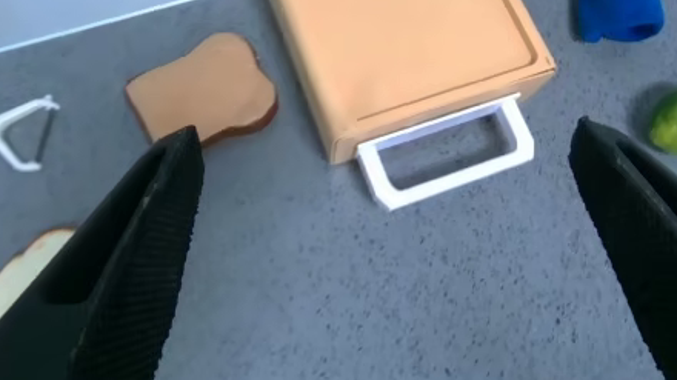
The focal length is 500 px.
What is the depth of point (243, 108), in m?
0.43
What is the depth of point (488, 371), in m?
0.41
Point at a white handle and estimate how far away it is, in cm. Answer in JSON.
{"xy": [393, 197], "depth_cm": 40.0}
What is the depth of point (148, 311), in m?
0.09
